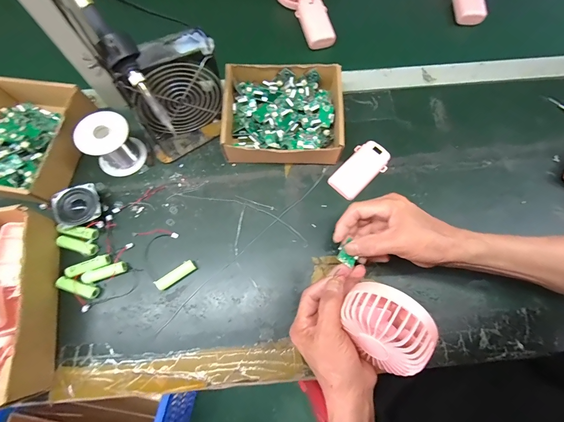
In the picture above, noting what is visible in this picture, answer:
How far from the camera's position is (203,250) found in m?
0.39

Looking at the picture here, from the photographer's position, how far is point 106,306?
0.36 meters

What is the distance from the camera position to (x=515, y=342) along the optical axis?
0.35 m

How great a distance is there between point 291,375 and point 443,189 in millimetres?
326

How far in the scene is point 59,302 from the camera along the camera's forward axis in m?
0.36

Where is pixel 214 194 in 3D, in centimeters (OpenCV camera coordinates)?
(-9.5, -2.4, 41.2)

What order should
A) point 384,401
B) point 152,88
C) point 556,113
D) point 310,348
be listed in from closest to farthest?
point 310,348, point 152,88, point 384,401, point 556,113

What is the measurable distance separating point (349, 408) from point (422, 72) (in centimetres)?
48.7

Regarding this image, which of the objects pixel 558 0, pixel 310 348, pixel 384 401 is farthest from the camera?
pixel 558 0

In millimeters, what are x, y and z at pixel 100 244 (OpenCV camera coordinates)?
(-243, 45, 390)

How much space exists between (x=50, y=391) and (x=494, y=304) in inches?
21.28

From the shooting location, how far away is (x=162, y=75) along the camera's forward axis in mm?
341

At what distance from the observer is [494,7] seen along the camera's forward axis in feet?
2.63

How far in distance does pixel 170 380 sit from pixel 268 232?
208mm

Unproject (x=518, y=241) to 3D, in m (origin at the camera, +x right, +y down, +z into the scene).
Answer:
(0.248, 0.032, 0.305)

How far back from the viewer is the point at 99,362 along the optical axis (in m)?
0.34

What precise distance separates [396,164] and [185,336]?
14.50 inches

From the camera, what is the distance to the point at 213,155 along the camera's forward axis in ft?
1.42

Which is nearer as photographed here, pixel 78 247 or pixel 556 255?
pixel 556 255

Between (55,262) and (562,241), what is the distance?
587 mm

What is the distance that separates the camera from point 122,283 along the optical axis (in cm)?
37.1

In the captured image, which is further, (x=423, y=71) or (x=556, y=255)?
(x=423, y=71)

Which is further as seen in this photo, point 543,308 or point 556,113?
point 556,113
